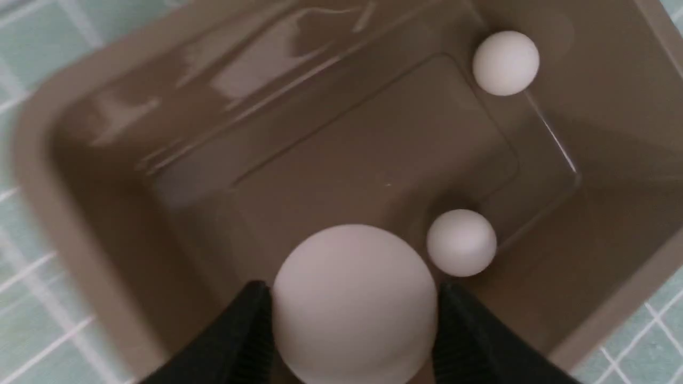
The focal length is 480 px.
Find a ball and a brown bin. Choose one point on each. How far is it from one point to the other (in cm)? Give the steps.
Ball: at (461, 235), depth ≈ 27.8 cm
Brown bin: at (274, 120), depth ≈ 29.5 cm
Difference across the image ≈ 13.0 cm
Depth difference = 29.5 - 27.8 = 1.7 cm
Straight-line distance = √(difference across the image² + depth difference²) = √(13.0² + 1.7²) = 13.1 cm
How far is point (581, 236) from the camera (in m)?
0.288
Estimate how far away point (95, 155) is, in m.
0.211
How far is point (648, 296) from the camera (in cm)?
23.3
